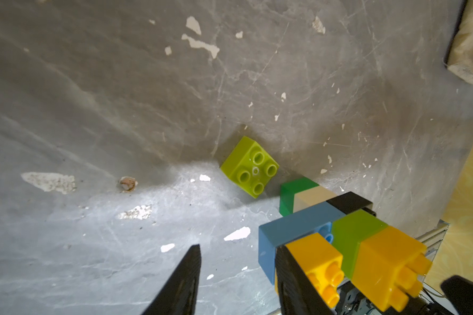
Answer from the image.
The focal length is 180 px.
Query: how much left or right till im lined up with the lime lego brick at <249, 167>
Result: 10 millimeters right.
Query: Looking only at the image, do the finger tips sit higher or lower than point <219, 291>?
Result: Higher.
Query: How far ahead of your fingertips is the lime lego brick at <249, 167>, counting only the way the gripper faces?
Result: 50 millimeters.
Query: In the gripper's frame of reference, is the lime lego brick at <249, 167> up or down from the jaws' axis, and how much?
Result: 24 millimeters up.
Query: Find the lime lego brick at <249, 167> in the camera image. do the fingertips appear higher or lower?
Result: Lower.
